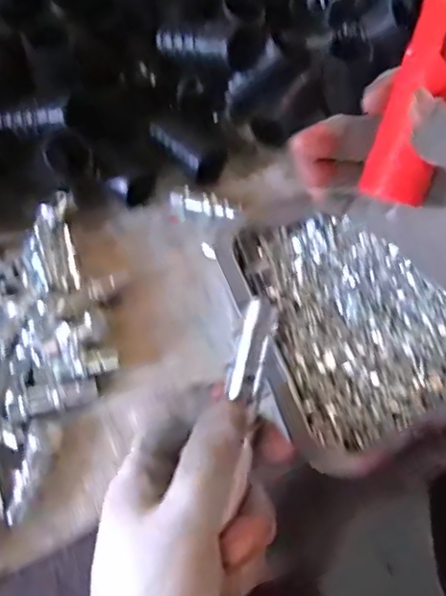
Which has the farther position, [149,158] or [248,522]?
[149,158]

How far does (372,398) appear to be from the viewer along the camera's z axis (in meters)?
0.346

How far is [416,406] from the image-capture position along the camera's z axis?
13.57 inches

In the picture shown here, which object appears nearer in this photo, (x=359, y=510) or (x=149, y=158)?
(x=149, y=158)

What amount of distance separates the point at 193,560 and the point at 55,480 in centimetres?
14.3

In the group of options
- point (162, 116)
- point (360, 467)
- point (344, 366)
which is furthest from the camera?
point (162, 116)

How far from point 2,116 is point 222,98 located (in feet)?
0.552

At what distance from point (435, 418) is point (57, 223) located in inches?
11.10

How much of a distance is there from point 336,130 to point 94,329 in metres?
0.202

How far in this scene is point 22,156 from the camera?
1.416 ft

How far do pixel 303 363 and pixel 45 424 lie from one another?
0.157 metres

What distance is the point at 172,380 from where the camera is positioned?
37.5 cm

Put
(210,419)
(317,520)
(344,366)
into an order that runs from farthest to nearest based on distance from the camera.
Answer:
1. (317,520)
2. (344,366)
3. (210,419)

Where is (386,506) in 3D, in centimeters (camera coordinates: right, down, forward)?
(24.3, 30.8, 87.3)

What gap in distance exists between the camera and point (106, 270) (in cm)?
41.3

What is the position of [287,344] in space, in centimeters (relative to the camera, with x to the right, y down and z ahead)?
(4.0, 2.8, 35.7)

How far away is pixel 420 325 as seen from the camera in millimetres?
371

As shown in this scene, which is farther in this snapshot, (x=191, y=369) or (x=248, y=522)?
(x=191, y=369)

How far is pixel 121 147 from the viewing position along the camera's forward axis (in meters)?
0.456

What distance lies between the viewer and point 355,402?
0.346 meters

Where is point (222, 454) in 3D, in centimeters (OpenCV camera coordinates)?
(0.0, 6.5, 24.5)

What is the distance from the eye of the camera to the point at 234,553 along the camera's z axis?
0.252 meters

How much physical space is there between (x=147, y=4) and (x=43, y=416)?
33.1cm
